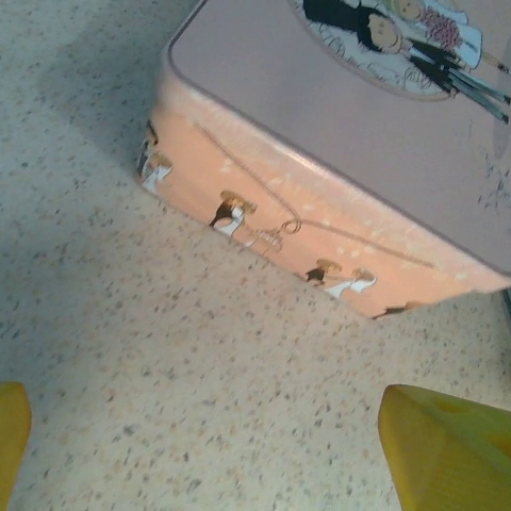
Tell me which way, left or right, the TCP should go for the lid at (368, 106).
Right.
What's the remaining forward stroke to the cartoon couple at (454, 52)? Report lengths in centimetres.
17.6 cm.
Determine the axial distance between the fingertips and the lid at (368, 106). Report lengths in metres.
0.125 m.
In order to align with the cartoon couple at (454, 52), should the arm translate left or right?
Right.
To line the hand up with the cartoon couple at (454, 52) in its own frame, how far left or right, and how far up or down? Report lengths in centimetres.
13.1 cm right / 7.0 cm up.
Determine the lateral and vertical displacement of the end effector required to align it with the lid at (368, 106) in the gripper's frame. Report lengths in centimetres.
7.2 cm right / 4.8 cm up.
